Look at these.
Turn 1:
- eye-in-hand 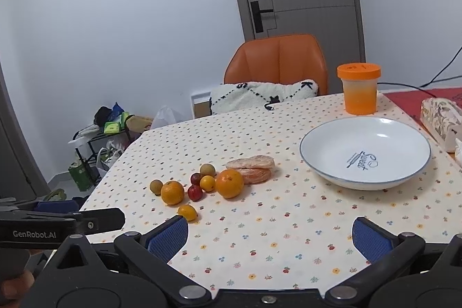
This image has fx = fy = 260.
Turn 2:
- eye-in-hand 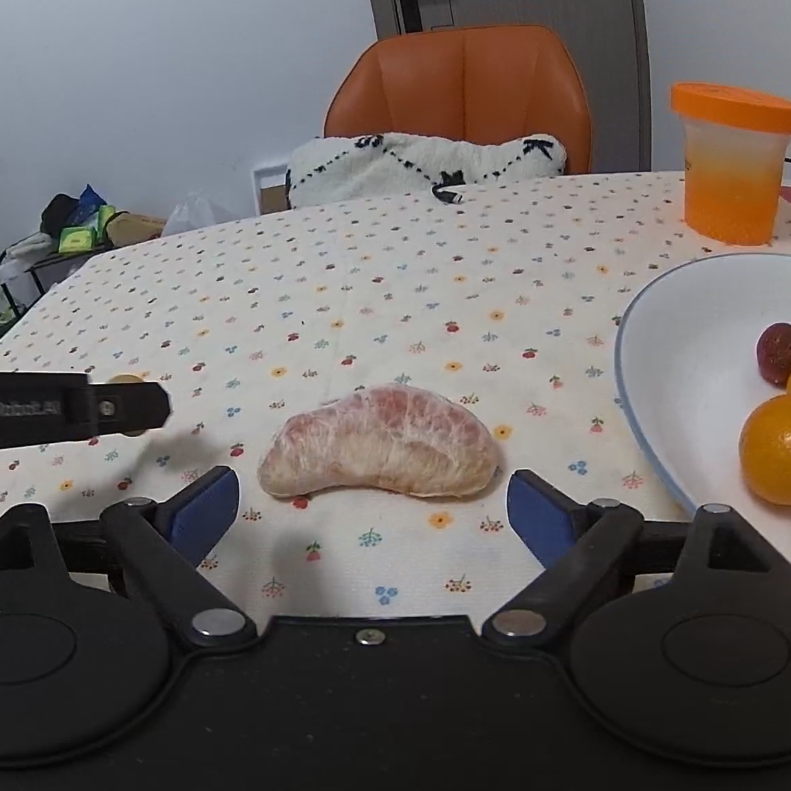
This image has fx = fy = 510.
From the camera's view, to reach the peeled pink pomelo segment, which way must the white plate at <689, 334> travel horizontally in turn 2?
left
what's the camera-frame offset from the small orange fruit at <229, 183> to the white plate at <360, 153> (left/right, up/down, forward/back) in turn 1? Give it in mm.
205 mm to the right, 42 mm up and 51 mm forward
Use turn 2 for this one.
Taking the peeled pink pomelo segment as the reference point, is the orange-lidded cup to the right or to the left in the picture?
right
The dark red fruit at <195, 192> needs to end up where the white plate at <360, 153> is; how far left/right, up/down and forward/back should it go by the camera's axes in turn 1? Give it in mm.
261 mm to the right, 59 mm up and 33 mm forward
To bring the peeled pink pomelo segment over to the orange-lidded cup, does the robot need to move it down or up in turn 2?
up
